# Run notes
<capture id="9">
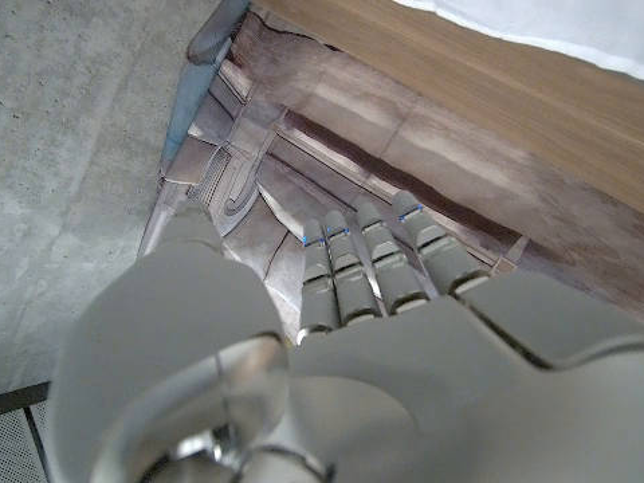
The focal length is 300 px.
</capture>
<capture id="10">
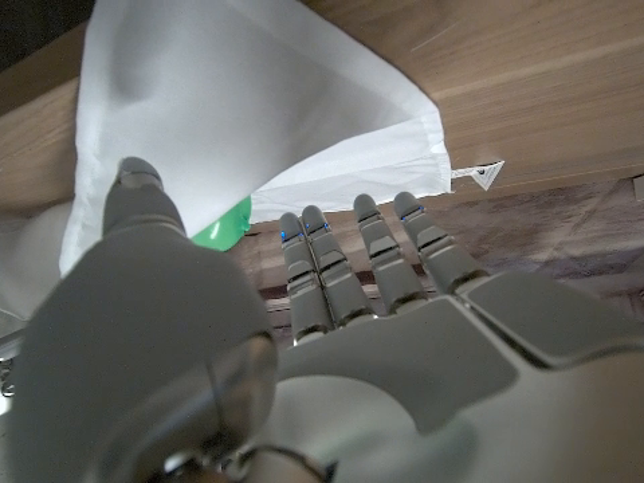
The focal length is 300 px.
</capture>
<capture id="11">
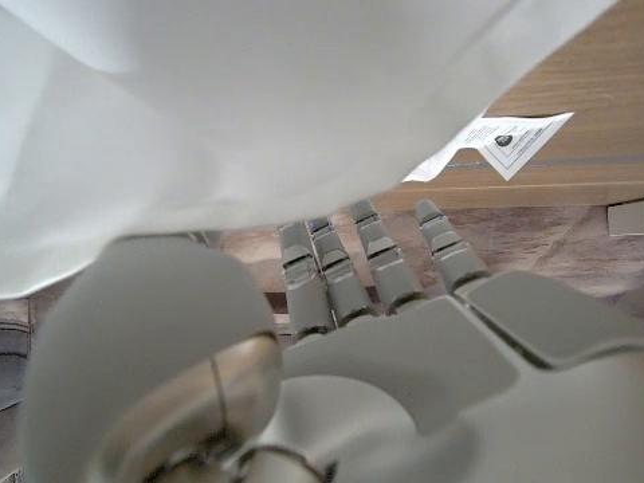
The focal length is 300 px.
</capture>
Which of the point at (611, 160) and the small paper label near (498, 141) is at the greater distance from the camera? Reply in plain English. The point at (611, 160), it's more distant.
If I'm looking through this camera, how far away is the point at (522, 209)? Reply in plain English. Somewhere near 20.4 inches.
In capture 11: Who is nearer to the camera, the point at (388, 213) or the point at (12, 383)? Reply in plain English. The point at (388, 213) is closer to the camera.
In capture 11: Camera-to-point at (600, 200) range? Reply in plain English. 18.1 inches.
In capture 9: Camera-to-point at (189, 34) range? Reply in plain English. The point at (189, 34) sits about 34.1 inches away.
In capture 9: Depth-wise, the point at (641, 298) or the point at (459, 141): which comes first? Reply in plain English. the point at (641, 298)
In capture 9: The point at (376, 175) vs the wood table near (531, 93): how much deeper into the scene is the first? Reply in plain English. Roughly 9.6 inches.
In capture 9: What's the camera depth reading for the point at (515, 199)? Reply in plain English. Maybe 21.4 inches.
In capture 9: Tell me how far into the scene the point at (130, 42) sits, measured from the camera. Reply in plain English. Estimated at 30.5 inches.
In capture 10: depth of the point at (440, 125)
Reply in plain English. Around 9.0 inches.
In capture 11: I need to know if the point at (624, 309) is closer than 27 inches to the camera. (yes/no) Yes.
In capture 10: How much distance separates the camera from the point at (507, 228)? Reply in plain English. It's roughly 27.8 inches from the lens.
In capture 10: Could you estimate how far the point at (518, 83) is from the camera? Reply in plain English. 7.4 inches.
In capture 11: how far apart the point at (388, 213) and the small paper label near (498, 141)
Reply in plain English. Straight line: 13.0 inches.
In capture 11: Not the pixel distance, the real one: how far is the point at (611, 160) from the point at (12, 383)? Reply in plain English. Looks like 41.9 inches.
